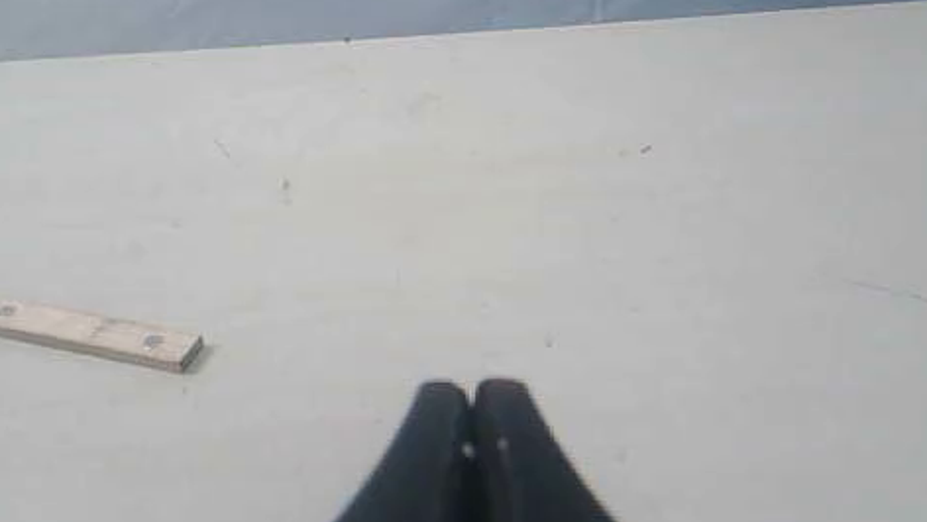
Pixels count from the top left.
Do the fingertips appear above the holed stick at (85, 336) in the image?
no
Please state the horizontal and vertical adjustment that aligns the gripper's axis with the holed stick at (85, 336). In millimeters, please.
left: 168mm, then down: 133mm
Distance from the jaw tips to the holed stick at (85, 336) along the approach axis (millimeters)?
277mm
